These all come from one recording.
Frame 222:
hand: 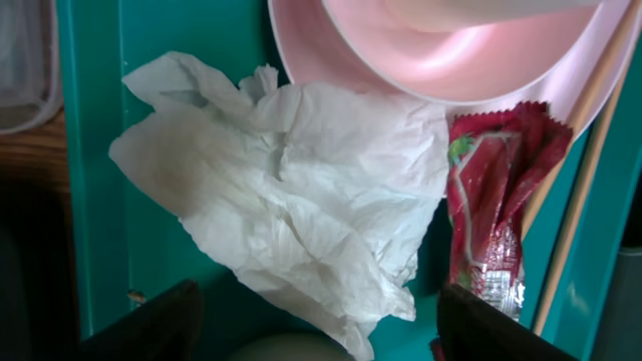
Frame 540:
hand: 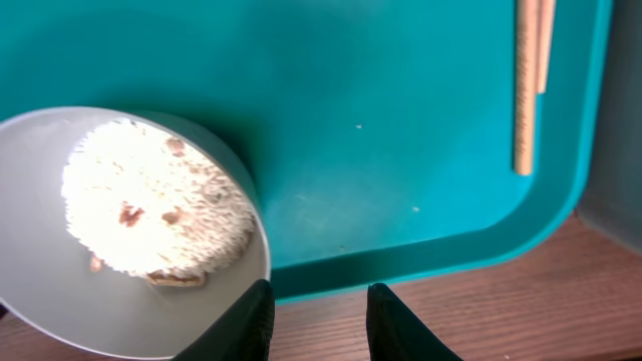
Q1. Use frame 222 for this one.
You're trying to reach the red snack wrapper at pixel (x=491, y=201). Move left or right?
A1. Right.

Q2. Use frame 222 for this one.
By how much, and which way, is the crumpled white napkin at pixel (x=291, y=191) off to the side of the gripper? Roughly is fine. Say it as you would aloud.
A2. Twelve millimetres left.

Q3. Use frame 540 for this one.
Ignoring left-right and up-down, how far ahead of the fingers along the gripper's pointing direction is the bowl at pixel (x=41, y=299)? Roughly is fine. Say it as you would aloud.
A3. Thirty-seven millimetres.

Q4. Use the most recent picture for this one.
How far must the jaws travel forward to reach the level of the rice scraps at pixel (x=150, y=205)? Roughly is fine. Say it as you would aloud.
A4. Sixty millimetres.

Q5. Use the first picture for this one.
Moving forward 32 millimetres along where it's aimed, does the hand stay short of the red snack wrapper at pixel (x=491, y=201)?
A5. Yes.

